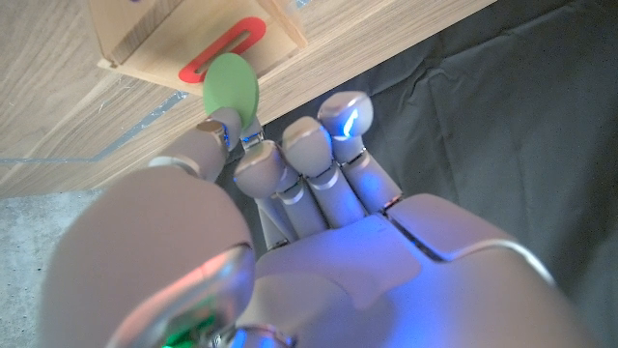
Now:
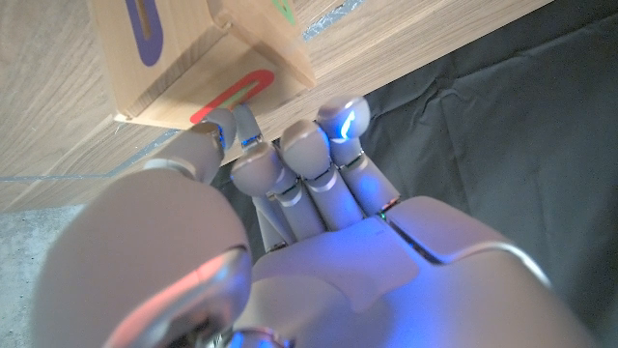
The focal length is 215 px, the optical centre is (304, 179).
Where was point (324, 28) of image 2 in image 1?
[311, 0]
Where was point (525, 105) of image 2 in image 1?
[509, 84]
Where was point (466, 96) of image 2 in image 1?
[454, 75]
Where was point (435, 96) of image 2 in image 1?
[423, 76]
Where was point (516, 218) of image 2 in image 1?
[499, 195]
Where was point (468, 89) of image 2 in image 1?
[455, 69]
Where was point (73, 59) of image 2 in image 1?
[49, 24]
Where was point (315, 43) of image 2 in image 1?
[302, 16]
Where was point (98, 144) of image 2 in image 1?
[81, 123]
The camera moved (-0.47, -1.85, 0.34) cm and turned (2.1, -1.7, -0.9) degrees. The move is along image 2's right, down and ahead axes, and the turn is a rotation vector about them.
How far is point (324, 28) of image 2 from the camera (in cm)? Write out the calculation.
In image 1: (311, 0)
Lens distortion: small, but non-square pixels can throw off triangulation
Depth: about 23.0 cm
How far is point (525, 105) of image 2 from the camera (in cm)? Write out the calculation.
In image 1: (509, 84)
Lens distortion: small, but non-square pixels can throw off triangulation
Depth: about 37.2 cm
